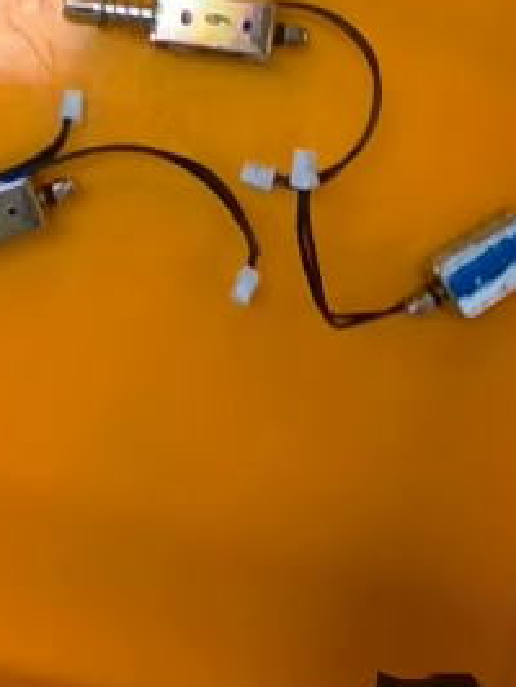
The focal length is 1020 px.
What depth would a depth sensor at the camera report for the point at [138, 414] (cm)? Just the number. 27.5
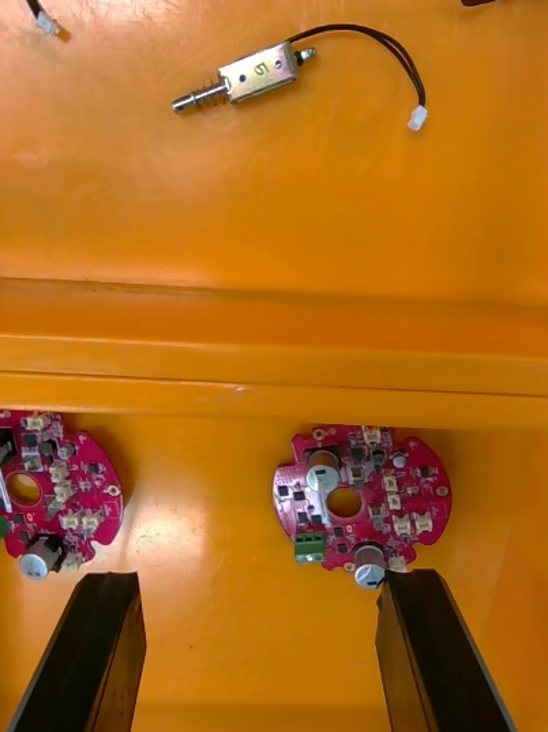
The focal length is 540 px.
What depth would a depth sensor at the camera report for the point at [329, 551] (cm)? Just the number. 29.8
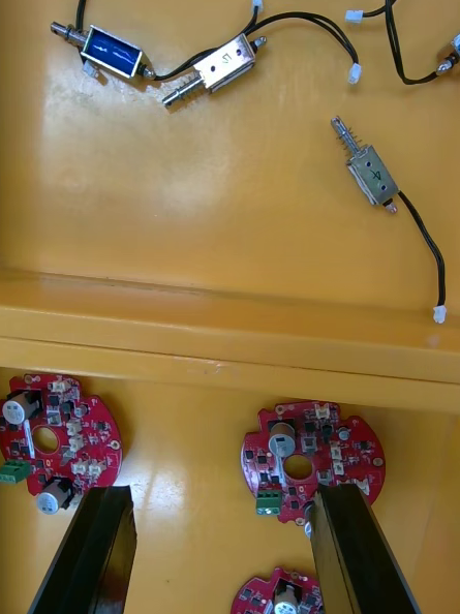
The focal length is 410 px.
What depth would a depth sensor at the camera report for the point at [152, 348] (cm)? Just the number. 18.9
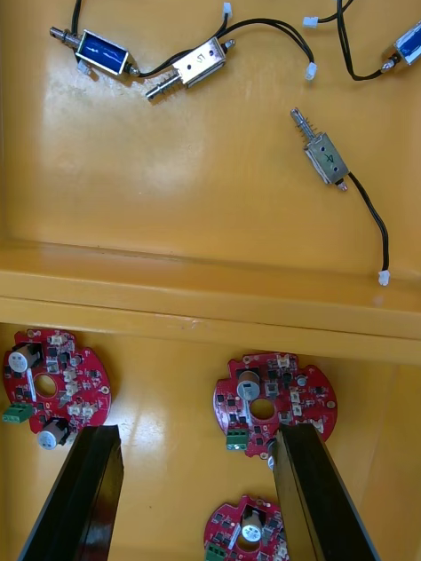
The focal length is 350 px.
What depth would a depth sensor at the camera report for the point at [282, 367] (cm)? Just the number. 25.3
